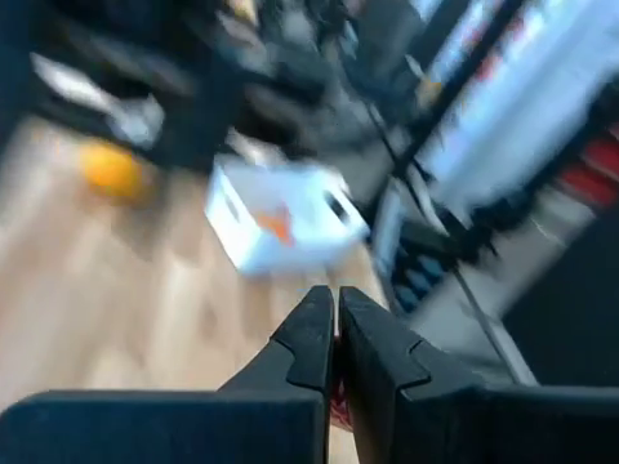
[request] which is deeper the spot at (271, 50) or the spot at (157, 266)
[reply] The spot at (157, 266).
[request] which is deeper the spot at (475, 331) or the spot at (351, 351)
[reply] The spot at (475, 331).
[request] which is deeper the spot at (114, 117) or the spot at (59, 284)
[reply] The spot at (114, 117).
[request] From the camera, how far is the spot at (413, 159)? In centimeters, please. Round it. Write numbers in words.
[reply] Sixty-eight centimetres.
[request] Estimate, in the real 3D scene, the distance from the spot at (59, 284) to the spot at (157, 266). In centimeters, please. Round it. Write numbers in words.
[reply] Ten centimetres.
